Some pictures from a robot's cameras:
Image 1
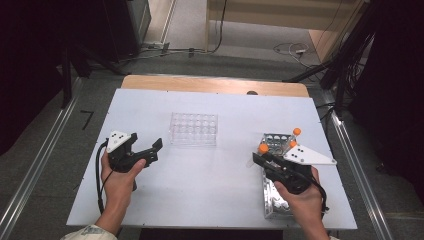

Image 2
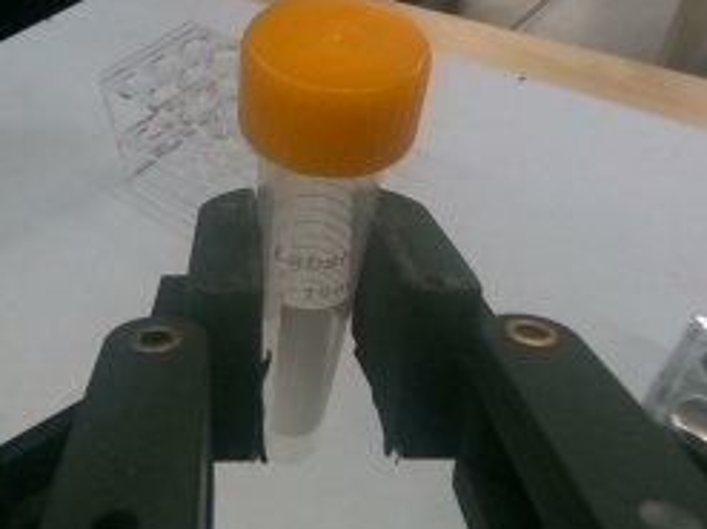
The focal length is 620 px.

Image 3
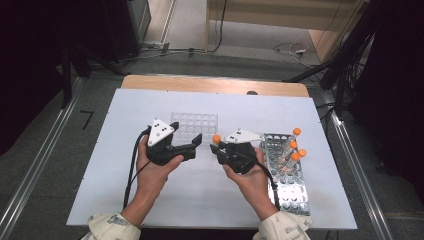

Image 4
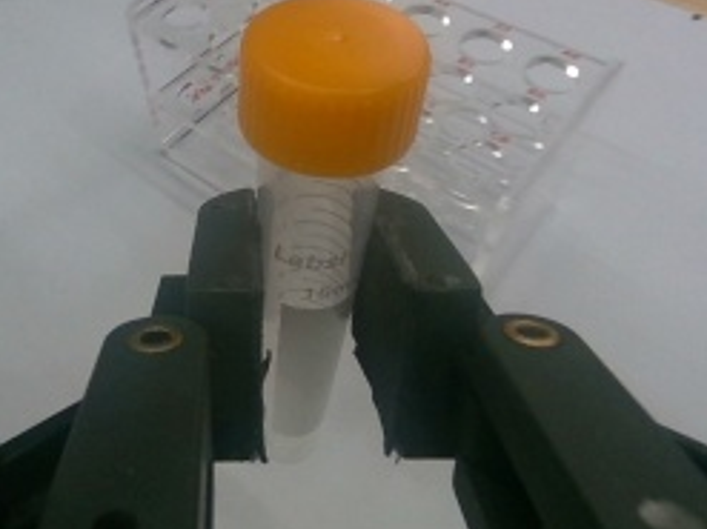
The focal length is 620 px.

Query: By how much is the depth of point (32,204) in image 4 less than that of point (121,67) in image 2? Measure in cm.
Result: 8.6
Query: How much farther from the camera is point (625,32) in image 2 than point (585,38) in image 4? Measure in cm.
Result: 161.9
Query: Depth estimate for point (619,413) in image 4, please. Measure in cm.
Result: 6.5
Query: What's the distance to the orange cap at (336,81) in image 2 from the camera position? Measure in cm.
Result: 6.5
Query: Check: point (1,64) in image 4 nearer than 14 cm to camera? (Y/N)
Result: N
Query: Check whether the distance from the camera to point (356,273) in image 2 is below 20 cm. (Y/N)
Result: Y
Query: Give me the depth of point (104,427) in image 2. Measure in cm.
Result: 5.7
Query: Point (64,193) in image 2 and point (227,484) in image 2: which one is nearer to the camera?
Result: point (227,484) in image 2
